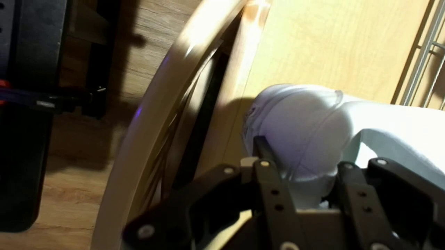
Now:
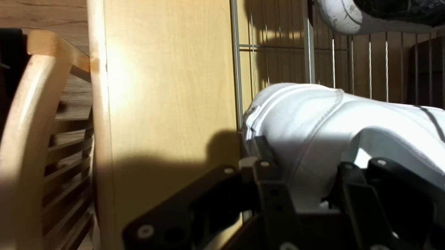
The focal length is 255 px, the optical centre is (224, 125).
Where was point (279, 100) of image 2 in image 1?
moved
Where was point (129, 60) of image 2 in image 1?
[293, 18]
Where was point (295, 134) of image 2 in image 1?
moved
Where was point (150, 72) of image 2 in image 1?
[310, 42]
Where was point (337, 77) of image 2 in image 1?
out of view
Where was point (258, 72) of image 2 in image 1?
[429, 83]
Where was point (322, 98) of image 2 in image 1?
moved
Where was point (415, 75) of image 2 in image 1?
out of view
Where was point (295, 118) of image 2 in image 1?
moved
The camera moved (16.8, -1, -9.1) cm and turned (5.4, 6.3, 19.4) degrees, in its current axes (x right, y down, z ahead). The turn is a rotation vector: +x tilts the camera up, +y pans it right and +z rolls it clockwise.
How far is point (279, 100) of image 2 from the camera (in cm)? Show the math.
Same point in image 1: it moved, so can't triangulate
Depth by eye ~ 17.0 cm
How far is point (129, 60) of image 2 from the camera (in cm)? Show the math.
Same point in image 1: (293, 18)
Lens distortion: small
Without the rotation = (293, 18) rotated by (-5.4, -6.3, -19.4) degrees = (229, 35)
Disparity in x = 229 - 129 = 100 px
Pixels from centre = 229 - 224 = 5 px
Depth = (focal length * move right - pixels from centre * move ahead) / disparity = (255 * 16.8 - 5 * (-9.1)) / 100 = (4284 - (-45.5)) / 100 = 4329.5 / 100 = 43.3 cm
